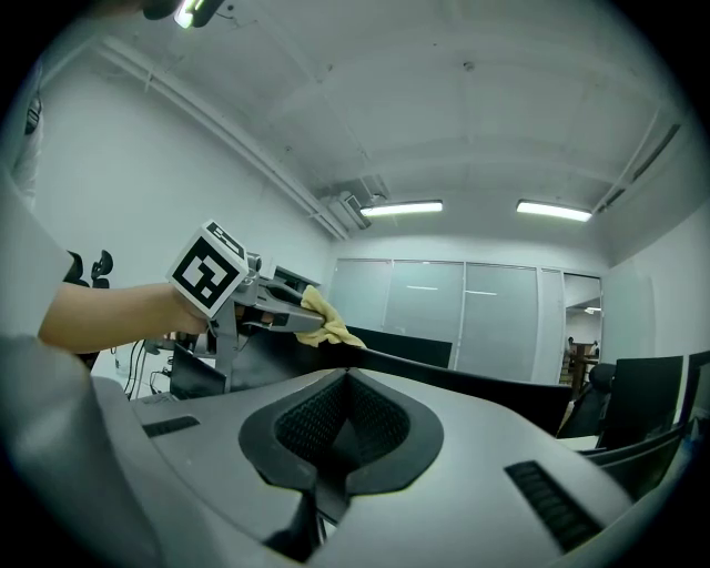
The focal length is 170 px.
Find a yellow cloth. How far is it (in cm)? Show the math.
Pixel: (334, 330)
Edges: (306, 344), (338, 314)
Size in pixels = √((338 − 306)² + (344 − 314)²) = 44 px
Physical size ≈ 6.6 cm
Distance = focal length × physical size ÷ size in pixels = 170 × 6.6 ÷ 44 = 25.5 cm
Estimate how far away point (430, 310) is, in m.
2.391
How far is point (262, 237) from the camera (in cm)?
216.6
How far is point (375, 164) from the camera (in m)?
2.190
